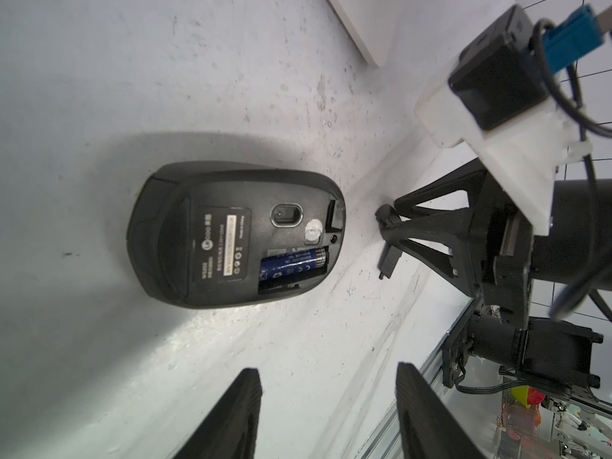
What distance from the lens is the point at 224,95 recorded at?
11.7 cm

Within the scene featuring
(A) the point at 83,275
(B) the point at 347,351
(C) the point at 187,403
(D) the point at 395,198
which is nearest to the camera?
(A) the point at 83,275

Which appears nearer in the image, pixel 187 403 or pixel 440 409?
pixel 440 409

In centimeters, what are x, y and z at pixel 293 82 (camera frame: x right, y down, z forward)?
(-0.7, -7.6, 14.2)

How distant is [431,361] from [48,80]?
1.381 ft

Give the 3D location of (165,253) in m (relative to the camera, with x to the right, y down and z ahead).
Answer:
(-0.045, 0.007, 0.085)

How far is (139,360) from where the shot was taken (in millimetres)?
107

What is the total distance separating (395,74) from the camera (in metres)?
0.209

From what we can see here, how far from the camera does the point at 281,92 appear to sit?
138mm

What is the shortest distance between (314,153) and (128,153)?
0.096 metres

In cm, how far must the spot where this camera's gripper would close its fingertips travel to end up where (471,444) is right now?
5.1

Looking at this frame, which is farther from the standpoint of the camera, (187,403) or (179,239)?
(187,403)

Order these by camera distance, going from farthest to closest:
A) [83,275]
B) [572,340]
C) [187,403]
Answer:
1. [572,340]
2. [187,403]
3. [83,275]

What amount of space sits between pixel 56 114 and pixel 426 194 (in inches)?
7.80

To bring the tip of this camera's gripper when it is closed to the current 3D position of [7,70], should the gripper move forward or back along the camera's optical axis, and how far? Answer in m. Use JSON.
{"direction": "back", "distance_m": 0.020}

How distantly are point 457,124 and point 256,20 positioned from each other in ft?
0.340

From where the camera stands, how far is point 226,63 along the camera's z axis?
116mm

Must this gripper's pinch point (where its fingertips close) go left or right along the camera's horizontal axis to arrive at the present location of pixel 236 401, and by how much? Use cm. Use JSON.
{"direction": "left", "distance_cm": 2.2}

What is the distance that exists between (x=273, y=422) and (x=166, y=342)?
0.092 meters

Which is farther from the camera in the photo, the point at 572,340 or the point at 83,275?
the point at 572,340

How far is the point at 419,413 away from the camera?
7.0 centimetres

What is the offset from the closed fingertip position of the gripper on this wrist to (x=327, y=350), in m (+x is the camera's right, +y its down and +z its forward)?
(0.013, 0.033, 0.095)

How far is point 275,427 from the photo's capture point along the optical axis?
16.3 centimetres

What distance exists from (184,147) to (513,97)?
0.132 meters

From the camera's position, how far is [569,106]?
0.304 feet

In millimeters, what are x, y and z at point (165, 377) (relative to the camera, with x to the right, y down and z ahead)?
(-62, 61, 115)

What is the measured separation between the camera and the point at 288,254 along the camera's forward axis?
11.5 centimetres
